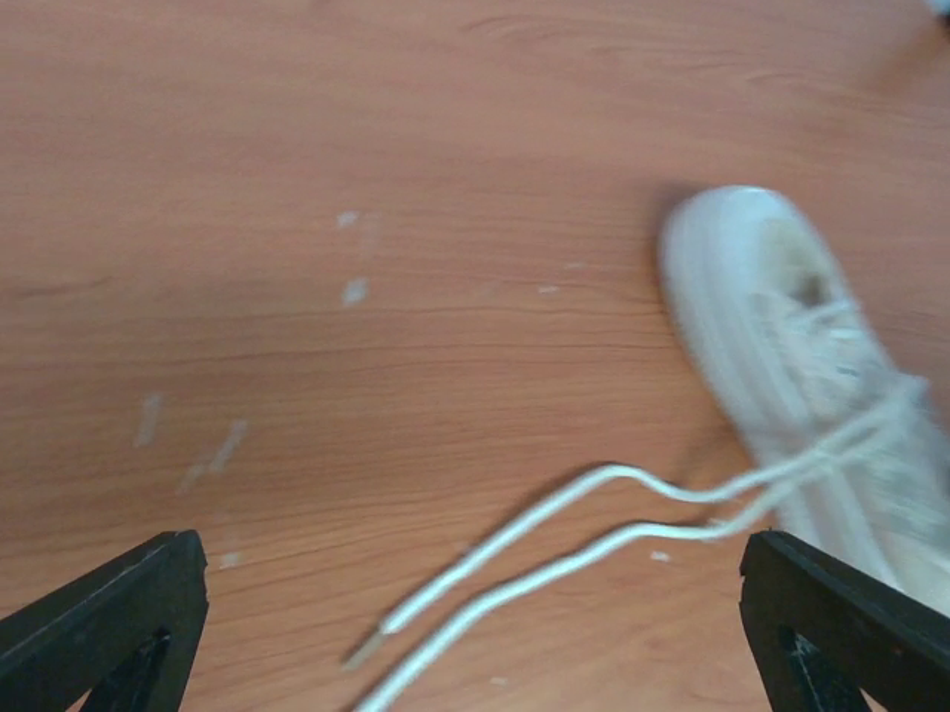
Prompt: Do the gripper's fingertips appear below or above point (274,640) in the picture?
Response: above

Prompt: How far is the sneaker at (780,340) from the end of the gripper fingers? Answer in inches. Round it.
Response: about 9 in

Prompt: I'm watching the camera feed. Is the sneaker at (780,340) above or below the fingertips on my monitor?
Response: above

